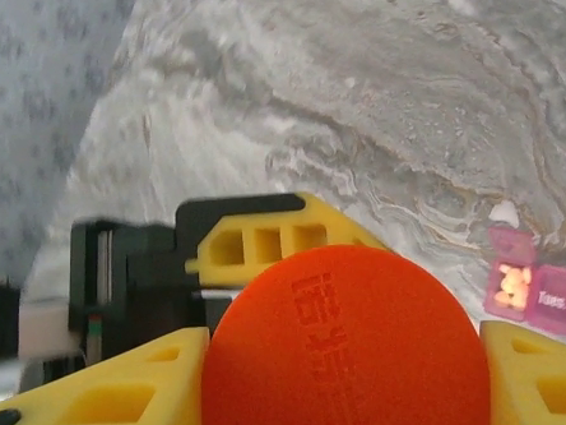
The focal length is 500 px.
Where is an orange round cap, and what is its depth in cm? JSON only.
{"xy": [344, 366], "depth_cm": 8.0}
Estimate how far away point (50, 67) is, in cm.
64.5
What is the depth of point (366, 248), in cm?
8.6
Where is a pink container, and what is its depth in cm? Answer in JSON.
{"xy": [555, 299], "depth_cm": 31.0}
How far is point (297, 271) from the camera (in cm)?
8.5
